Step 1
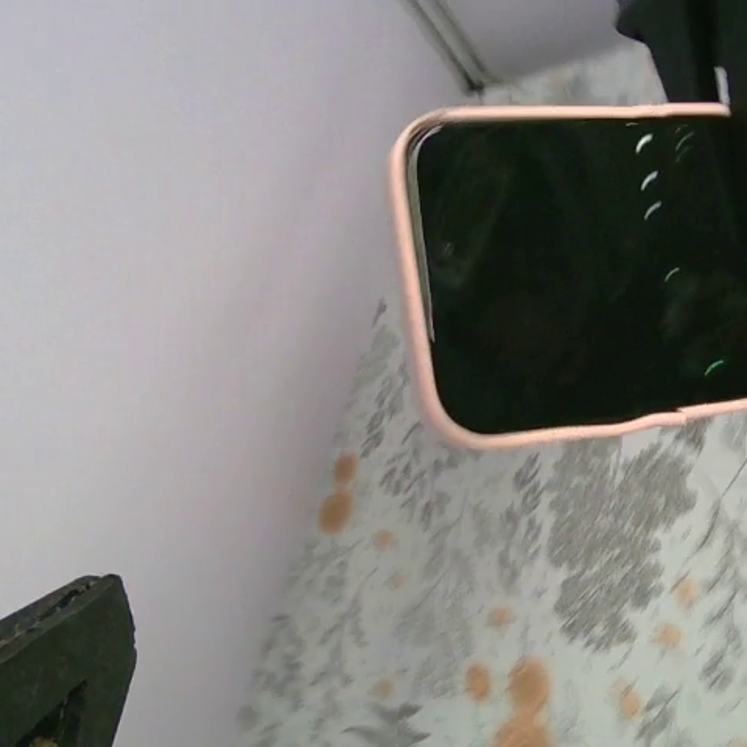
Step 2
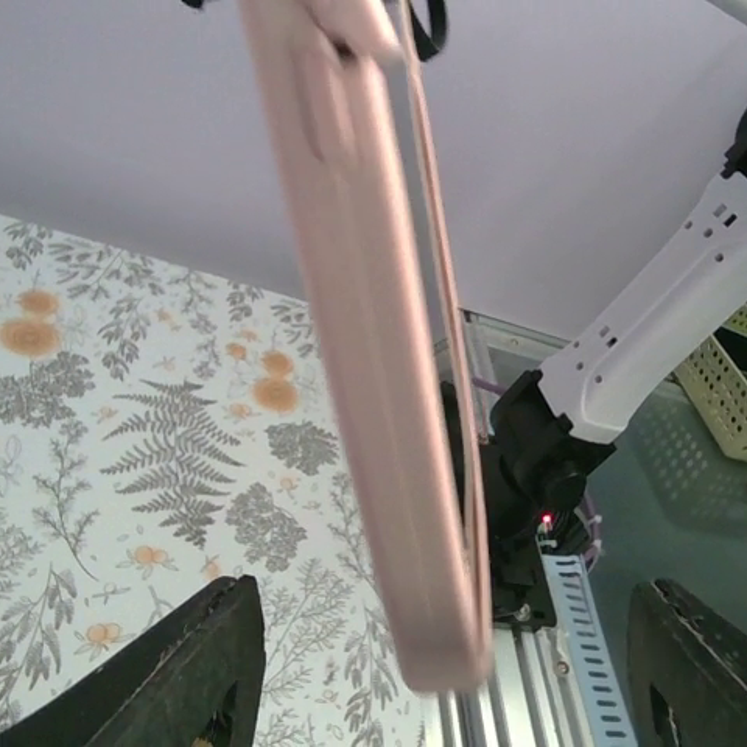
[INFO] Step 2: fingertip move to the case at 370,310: 0.8 cm to the left, 4.8 cm up and 0.6 cm back.
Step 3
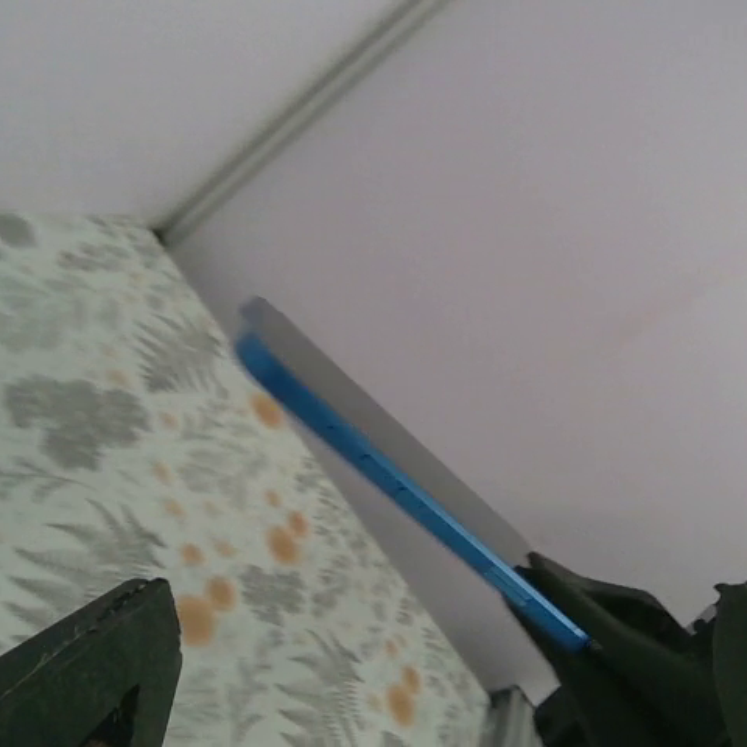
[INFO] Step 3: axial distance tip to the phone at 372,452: 7.9 cm.
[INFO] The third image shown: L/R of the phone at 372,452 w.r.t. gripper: Left.
